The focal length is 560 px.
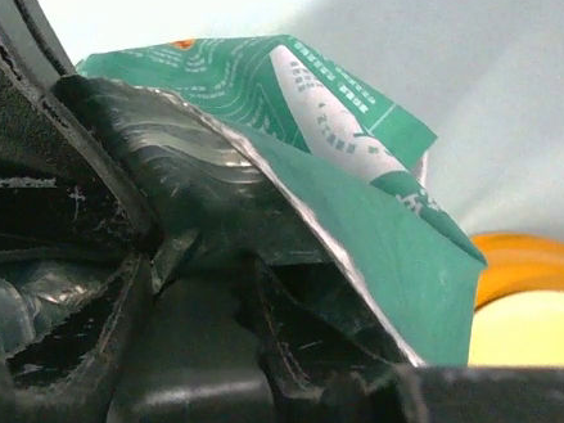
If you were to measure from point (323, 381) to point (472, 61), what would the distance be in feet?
1.336

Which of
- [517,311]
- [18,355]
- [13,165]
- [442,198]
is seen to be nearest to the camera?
[18,355]

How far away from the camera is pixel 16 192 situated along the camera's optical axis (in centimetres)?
10.7

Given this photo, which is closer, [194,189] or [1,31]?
[1,31]

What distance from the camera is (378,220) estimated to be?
11.2 cm

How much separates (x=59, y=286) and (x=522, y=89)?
392 millimetres

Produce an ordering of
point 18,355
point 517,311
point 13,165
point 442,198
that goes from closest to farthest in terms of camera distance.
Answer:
1. point 18,355
2. point 13,165
3. point 517,311
4. point 442,198

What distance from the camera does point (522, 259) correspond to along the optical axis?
366 mm

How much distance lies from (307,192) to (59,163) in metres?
0.050

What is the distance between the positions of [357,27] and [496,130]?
0.416ft

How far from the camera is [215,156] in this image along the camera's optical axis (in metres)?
0.114

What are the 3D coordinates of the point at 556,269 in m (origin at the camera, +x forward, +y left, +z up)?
(0.359, -0.162, -0.034)

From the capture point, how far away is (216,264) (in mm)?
131

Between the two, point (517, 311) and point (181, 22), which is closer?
point (517, 311)

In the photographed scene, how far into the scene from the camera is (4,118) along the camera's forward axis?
0.094 meters

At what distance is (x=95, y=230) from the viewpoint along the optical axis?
12.3cm

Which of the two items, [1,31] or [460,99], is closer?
[1,31]

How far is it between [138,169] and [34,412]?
0.075 meters

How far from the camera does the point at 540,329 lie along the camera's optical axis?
35.5 centimetres

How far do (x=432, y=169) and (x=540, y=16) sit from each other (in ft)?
0.489

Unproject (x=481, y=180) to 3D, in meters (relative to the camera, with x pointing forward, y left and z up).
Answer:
(0.412, -0.137, 0.022)

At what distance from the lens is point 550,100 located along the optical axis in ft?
1.403

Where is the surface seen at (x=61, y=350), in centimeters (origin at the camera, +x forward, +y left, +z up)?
(8.1, 3.4, -2.1)
